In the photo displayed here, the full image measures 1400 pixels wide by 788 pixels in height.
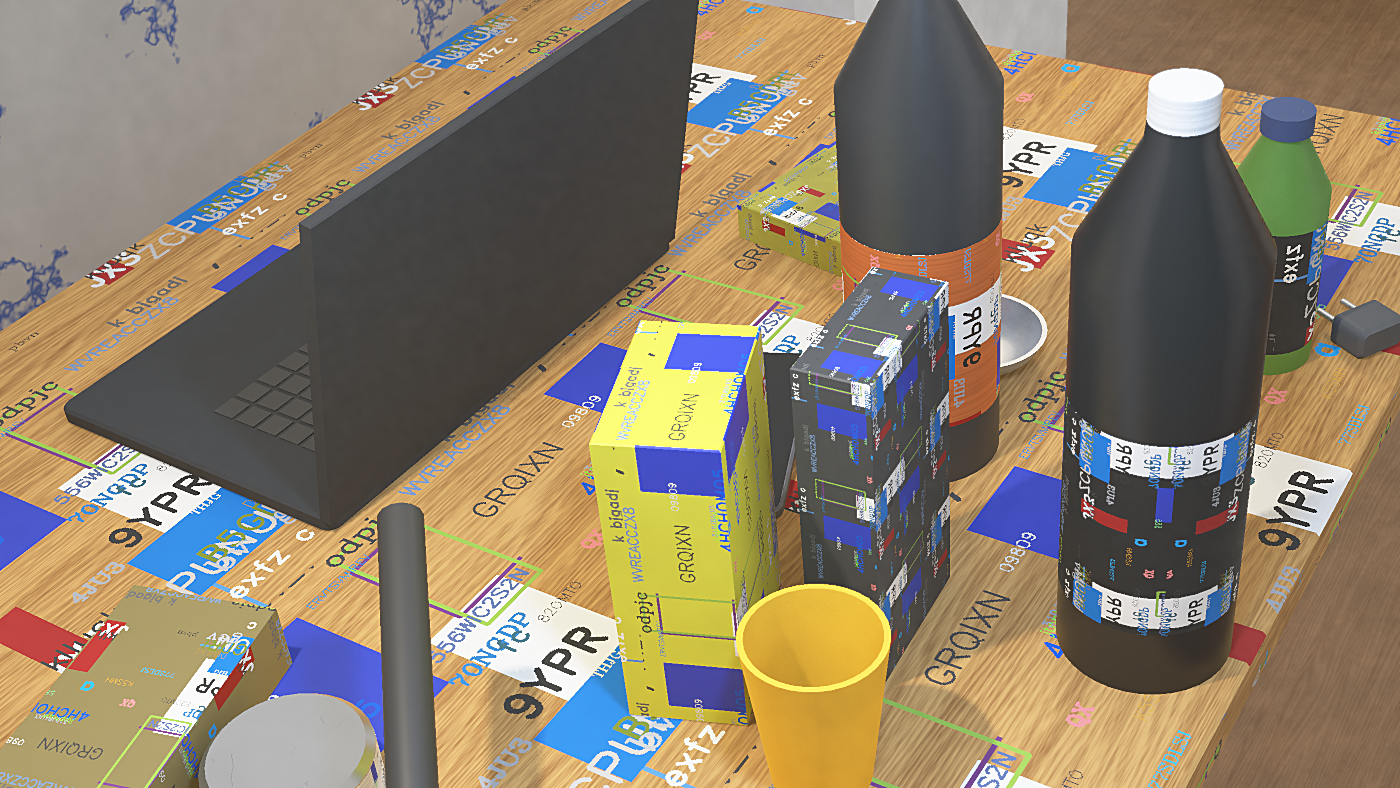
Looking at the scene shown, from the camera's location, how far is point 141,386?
1182 millimetres

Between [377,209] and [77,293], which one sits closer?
[377,209]

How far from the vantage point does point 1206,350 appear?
2.580 ft

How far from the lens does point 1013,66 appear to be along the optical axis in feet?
4.817

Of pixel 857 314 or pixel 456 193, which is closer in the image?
pixel 857 314

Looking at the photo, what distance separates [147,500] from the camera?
3.621 ft

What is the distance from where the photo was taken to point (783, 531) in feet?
3.383

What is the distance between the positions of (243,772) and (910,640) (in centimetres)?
33.9

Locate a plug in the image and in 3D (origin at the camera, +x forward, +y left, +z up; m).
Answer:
[1364,327], at (1.104, -0.400, 0.040)

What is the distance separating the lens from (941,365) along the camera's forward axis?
89.6 centimetres

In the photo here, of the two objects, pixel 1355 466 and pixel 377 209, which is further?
pixel 1355 466

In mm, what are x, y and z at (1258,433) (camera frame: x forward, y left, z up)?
(1066, -324, -23)

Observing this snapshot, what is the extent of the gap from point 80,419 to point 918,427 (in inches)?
22.42

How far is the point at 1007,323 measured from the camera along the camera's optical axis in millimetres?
1162

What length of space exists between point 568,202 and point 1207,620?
1.523 ft

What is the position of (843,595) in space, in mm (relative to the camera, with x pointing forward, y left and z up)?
(856, -67, -94)

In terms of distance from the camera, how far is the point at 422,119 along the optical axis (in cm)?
148.1

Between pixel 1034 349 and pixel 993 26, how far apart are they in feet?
3.992
